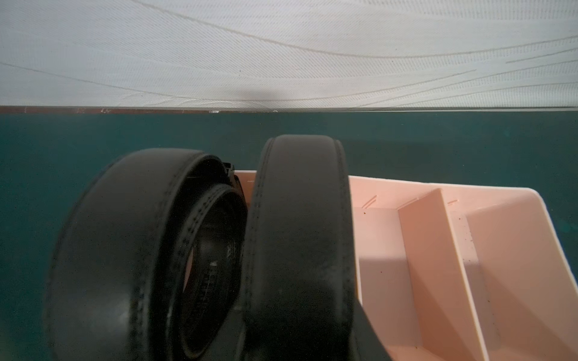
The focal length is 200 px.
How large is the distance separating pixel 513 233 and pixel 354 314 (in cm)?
19.2

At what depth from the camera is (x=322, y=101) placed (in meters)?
0.270

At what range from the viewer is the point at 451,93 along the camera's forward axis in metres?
0.256

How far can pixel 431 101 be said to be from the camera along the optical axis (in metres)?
0.267

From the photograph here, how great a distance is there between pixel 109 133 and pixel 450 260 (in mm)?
371

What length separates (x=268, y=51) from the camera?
0.712 ft

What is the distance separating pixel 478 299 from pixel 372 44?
25.0cm

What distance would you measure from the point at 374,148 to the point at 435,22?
12.3 centimetres

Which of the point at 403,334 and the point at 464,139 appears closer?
the point at 403,334

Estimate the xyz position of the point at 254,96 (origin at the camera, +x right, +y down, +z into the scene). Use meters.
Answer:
(-0.042, -0.098, 0.265)

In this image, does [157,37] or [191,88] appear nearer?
[157,37]

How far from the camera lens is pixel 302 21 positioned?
0.629 ft

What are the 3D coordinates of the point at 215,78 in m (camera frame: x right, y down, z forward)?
(-0.086, -0.112, 0.245)

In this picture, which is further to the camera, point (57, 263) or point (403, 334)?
point (403, 334)

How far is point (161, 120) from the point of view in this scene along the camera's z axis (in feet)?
0.847

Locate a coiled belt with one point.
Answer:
(141, 249)

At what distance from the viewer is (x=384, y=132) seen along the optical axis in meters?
0.251

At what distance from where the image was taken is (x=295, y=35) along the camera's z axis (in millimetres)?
204
